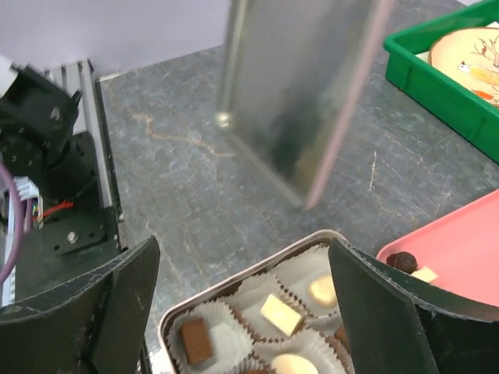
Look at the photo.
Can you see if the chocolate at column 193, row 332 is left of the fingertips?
yes

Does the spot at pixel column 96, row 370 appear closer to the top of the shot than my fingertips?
no

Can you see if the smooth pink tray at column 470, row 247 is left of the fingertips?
no

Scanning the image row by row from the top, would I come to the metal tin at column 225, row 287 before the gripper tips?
no

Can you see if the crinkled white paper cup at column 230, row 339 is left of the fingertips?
yes

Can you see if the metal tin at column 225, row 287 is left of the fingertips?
yes

